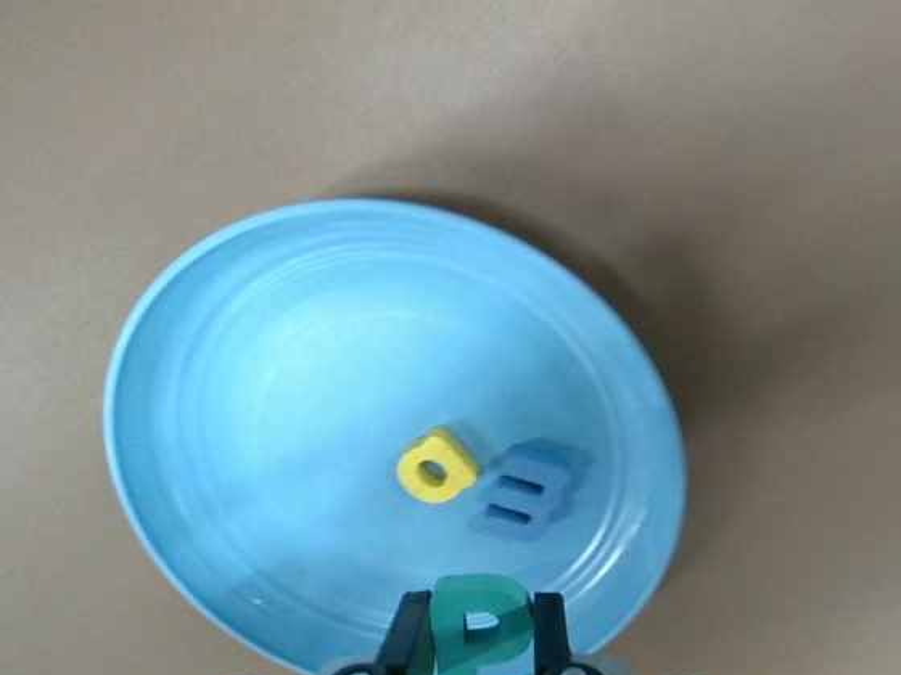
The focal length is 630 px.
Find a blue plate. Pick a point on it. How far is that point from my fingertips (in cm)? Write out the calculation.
Where the fingertips would meet: at (480, 628), depth ≈ 16.4 cm
Blue plate: at (327, 330), depth ≈ 20.9 cm
Ahead = object depth - fingertip depth = 20.9 - 16.4 = 4.5 cm
Right of the fingertips ≈ -5.4 cm
Down from the fingertips ≈ -8.3 cm
Distance = sqrt(ahead^2 + right^2 + down^2) = sqrt(4.5^2 + (-5.4)^2 + (-8.3)^2) = 10.9 cm
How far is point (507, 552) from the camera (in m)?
0.241
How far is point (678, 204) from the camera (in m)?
0.189
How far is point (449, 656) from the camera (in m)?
0.147
